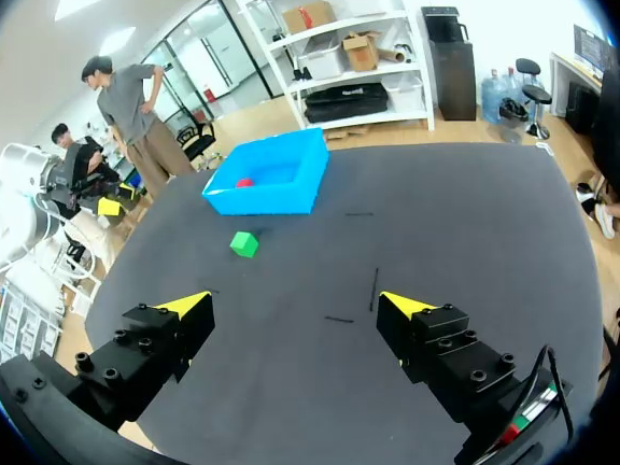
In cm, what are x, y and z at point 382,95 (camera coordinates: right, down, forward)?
(58.5, -107.2, 149.9)

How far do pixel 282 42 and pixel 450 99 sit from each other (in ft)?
4.429

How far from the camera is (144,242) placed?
547mm

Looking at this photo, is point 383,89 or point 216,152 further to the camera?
point 216,152

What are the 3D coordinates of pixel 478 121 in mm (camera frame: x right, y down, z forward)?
(1424, -896, 1345)

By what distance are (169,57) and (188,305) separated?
4.617 m

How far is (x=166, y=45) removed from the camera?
2.270 m

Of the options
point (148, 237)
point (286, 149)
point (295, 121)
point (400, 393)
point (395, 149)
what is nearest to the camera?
point (400, 393)

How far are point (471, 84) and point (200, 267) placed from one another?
2.003m

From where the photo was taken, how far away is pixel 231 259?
387 millimetres

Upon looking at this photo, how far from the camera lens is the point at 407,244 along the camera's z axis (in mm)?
286

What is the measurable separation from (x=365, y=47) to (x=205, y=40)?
3155mm

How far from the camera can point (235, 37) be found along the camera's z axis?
95.57 inches

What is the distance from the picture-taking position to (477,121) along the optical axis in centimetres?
135.5

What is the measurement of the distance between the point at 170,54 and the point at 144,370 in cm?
463.5

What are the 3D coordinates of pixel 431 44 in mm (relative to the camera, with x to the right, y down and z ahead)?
(917, -1358, 1063)

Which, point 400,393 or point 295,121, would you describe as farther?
point 295,121

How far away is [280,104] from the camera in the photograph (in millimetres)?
2888

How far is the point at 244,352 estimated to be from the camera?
10.67 inches

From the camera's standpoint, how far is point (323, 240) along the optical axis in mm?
343

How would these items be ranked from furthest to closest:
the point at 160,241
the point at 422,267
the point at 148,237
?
the point at 148,237 → the point at 160,241 → the point at 422,267

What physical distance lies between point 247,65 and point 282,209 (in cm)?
375.4
